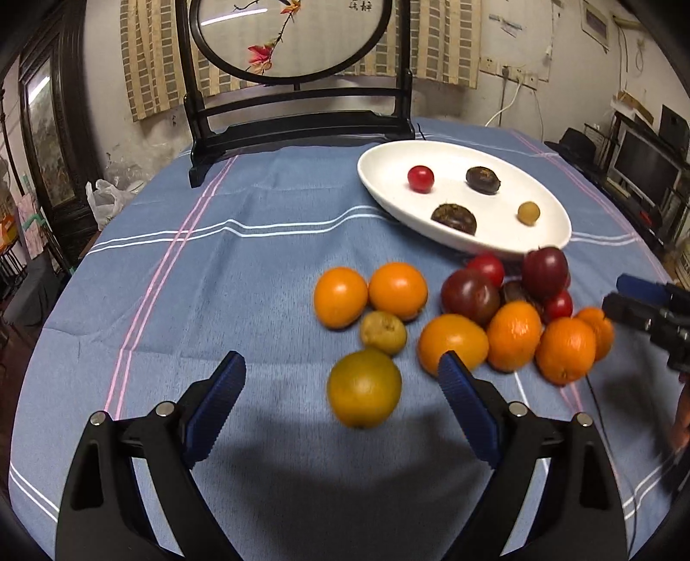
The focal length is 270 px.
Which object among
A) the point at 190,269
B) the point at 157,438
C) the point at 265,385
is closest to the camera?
the point at 157,438

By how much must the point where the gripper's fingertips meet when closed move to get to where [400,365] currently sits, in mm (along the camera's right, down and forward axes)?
(36, 14, 21)

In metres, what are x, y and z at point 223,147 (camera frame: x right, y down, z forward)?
(-0.199, -0.229, 0.372)

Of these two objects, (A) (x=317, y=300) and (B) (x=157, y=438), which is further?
(A) (x=317, y=300)

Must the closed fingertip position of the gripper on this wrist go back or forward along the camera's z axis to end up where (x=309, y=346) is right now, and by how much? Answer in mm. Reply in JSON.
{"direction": "forward", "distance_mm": 31}

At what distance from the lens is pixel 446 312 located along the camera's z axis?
15.5 cm

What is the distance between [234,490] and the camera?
100 millimetres

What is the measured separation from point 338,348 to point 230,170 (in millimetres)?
334

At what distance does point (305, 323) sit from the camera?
0.569 feet

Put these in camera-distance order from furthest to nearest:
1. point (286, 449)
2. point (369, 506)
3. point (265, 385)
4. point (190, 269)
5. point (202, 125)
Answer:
point (202, 125) > point (190, 269) > point (265, 385) > point (286, 449) > point (369, 506)

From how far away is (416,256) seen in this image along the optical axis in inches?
8.32

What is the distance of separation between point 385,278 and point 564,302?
14.4 cm

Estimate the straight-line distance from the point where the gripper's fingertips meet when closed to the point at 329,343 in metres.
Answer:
0.033

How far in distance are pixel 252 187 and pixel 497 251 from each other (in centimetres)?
28.2

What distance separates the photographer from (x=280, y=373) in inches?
5.84

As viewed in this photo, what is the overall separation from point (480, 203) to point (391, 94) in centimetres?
23.2

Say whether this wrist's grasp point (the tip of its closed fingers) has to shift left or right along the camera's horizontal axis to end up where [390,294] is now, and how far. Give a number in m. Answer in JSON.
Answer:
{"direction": "right", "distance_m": 0.029}

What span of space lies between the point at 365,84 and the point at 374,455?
1.147 metres

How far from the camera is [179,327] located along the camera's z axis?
168 millimetres

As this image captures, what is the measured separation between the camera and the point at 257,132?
0.366 metres

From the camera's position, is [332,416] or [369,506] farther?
[332,416]

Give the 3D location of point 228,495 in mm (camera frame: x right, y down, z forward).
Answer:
(-60, 112, 97)

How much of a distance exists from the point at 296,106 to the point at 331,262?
38.89 inches

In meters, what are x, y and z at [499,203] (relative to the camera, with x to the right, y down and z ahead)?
(0.193, -0.098, 0.272)

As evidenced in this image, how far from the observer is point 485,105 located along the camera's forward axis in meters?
0.851

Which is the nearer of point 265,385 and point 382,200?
point 265,385

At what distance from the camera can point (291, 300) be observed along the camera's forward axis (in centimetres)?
18.6
